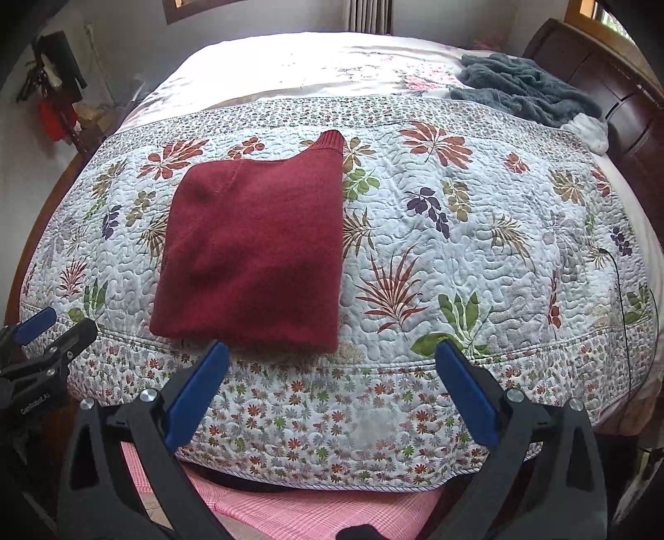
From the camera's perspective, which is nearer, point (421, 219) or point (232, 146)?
point (421, 219)

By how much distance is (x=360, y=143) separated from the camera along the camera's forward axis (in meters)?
0.470

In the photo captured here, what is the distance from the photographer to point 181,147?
478mm

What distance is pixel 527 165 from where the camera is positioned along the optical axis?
1.375 feet

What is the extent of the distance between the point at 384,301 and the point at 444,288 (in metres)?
0.079

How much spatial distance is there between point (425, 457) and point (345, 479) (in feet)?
0.312

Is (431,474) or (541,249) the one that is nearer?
(431,474)

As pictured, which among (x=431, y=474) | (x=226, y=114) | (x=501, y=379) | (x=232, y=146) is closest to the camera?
(x=431, y=474)

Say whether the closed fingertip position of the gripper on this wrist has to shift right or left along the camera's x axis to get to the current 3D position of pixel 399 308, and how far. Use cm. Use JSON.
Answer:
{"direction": "right", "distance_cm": 8.2}

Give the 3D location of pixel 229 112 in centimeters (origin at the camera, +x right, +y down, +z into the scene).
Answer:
(-28.1, -43.3, 55.1)

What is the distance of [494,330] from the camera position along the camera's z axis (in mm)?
288

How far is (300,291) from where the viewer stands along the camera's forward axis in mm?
270

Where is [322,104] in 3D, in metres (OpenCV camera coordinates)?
(-0.028, -0.426, 0.544)

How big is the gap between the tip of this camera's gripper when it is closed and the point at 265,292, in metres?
0.160

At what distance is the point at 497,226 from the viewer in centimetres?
34.3

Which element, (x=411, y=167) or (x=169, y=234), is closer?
(x=169, y=234)

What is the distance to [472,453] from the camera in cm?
21.6

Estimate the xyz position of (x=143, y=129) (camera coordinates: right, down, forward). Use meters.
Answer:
(-0.593, -0.447, 0.537)

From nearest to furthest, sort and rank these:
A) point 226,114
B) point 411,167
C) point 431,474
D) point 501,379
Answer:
point 431,474, point 501,379, point 411,167, point 226,114

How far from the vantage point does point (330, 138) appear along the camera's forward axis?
36.9 cm

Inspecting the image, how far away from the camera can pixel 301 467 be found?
0.732ft

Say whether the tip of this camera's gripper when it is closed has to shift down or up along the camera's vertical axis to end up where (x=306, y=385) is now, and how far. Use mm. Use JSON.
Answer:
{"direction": "down", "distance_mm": 93}

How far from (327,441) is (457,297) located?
24.5cm

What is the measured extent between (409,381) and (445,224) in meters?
0.226

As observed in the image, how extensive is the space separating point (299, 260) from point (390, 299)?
126mm

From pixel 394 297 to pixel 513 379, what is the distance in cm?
20.1

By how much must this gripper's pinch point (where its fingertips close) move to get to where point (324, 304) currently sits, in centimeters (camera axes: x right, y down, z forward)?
(-1.0, -0.3, 13.9)
